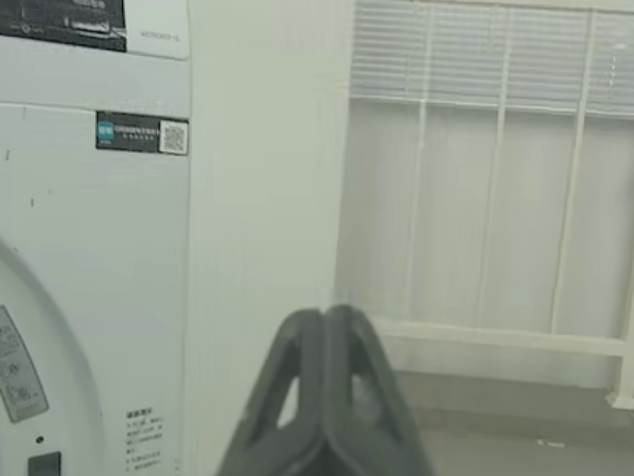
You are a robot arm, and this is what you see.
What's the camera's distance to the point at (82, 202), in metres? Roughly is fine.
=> 0.47 metres
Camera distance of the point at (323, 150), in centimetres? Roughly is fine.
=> 132 centimetres
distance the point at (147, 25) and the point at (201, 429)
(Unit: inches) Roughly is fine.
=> 34 inches
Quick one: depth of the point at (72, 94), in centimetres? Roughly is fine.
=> 46 centimetres
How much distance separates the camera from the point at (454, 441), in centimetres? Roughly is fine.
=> 169 centimetres
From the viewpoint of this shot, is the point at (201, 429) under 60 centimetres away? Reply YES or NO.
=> NO
